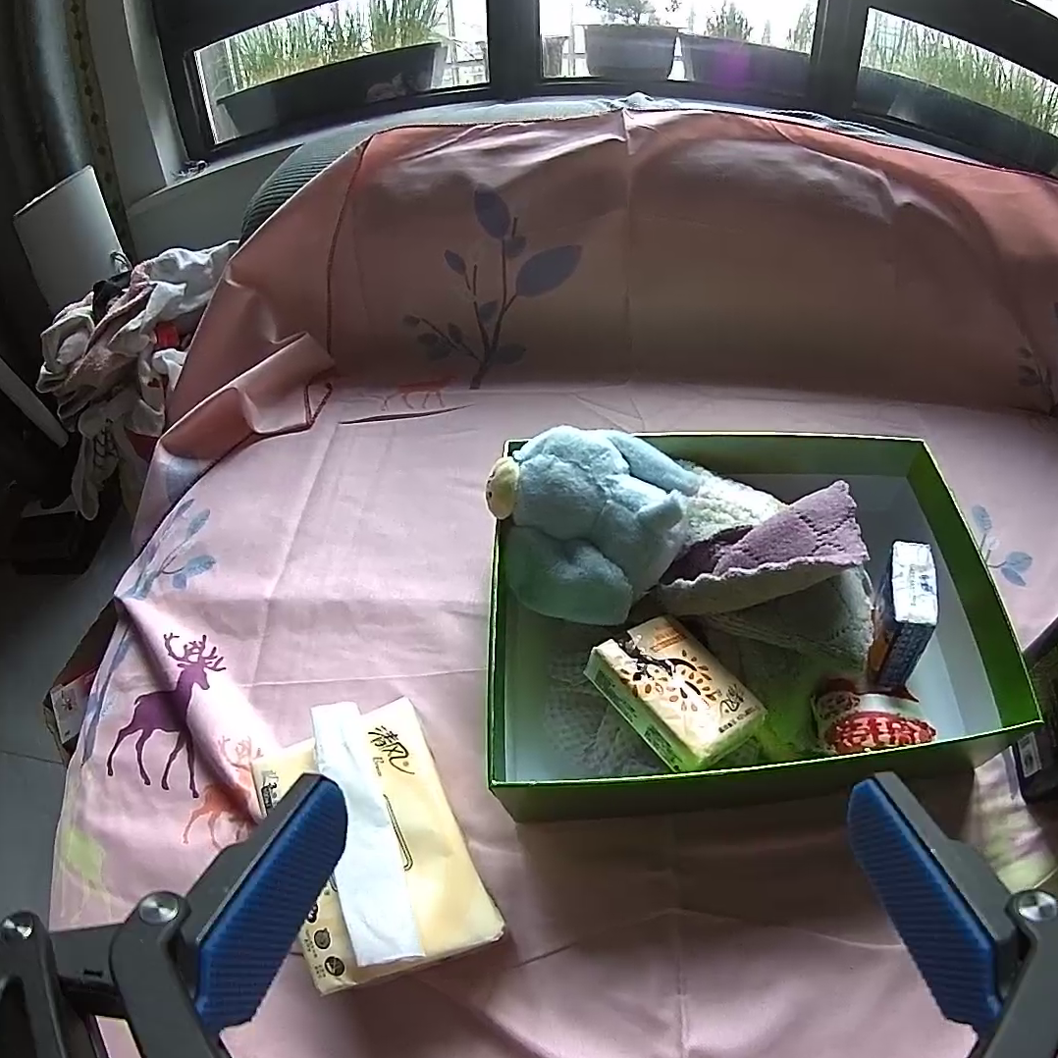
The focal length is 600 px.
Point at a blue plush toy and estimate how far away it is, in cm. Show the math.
Position in the image: (594, 503)
Opposite edges: (486, 497), (680, 549)
Apparent size = √((680 - 486)² + (549 - 497)²) = 201 px
True size ≈ 9.9 cm
Distance from the camera = focal length · true size / apparent size = 600 · 9.9 / 201 = 29.6 cm
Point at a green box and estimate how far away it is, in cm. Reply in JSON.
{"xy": [971, 680], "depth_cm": 30.4}
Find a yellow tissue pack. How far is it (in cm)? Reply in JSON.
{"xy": [457, 916], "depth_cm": 21.8}
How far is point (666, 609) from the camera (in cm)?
30.0
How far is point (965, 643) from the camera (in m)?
0.310
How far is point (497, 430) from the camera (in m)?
0.439
